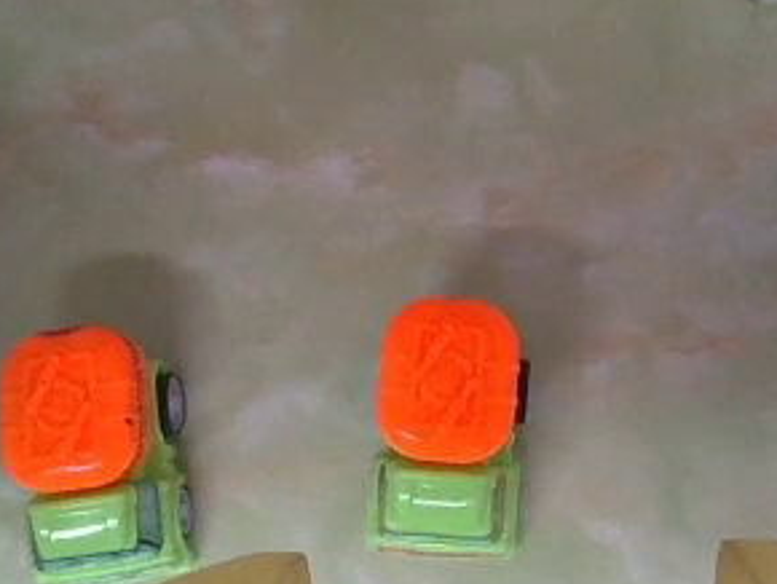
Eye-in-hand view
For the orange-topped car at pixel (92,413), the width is 34 millimetres.
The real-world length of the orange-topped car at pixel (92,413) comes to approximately 50 millimetres.
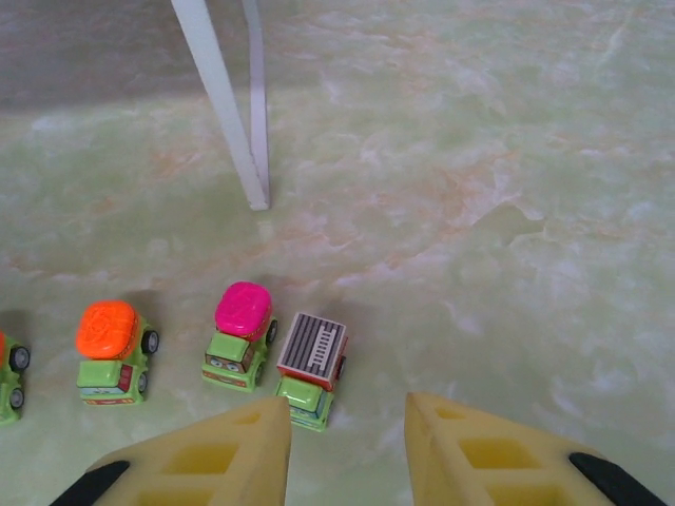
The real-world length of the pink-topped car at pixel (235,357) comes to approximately 54 millimetres.
